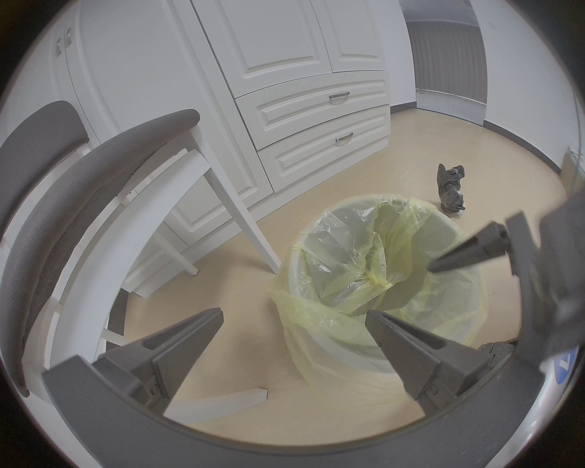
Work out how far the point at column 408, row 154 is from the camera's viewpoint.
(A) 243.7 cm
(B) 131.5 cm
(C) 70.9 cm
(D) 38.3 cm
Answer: (C) 70.9 cm
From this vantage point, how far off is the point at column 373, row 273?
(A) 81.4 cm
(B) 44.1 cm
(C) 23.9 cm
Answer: (C) 23.9 cm
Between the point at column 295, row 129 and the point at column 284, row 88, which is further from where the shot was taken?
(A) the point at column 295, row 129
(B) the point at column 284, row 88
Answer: (A) the point at column 295, row 129
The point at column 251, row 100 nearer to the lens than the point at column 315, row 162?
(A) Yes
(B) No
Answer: (A) Yes
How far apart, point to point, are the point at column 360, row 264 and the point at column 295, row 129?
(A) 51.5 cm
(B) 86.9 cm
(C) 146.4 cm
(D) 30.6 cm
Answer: (A) 51.5 cm
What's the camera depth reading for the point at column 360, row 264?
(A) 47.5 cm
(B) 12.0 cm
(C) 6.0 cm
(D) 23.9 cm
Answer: (D) 23.9 cm
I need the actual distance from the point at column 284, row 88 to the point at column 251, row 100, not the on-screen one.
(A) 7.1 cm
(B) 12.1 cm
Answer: (B) 12.1 cm
